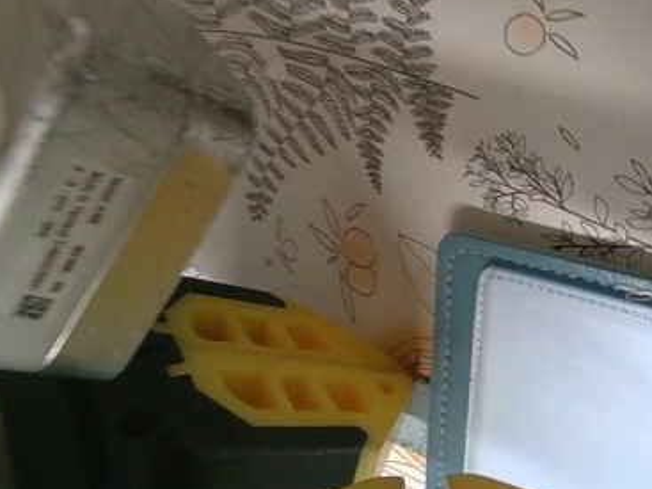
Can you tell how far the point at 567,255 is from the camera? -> The depth is 13.4 cm.
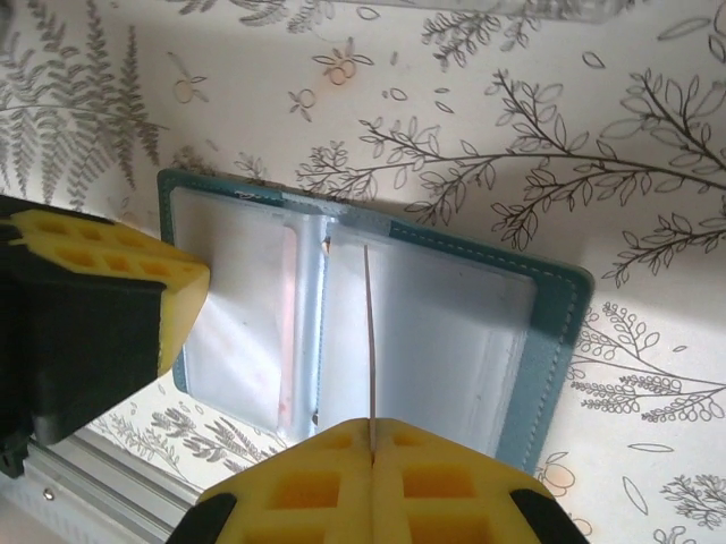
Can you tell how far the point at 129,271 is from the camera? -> The depth is 13.4 cm.
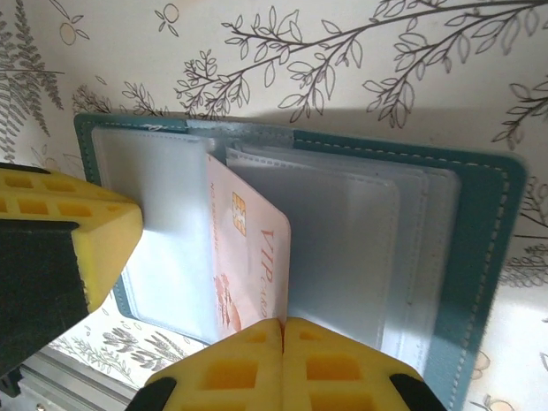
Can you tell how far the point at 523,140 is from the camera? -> The depth is 8.2 cm.
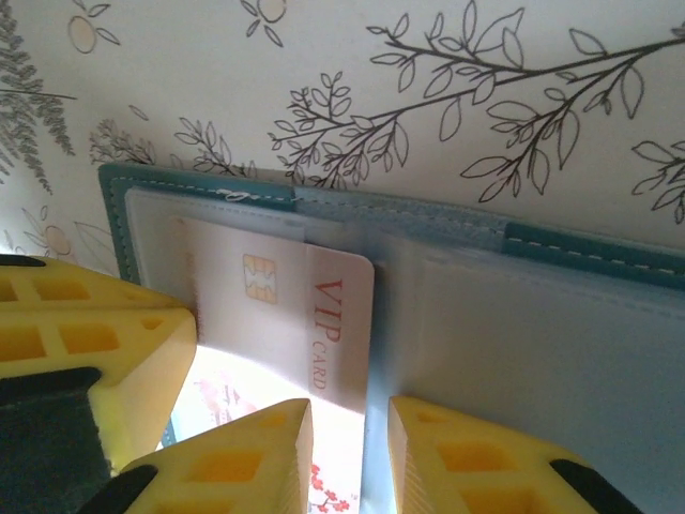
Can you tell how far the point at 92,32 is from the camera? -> The depth is 9.5 cm.
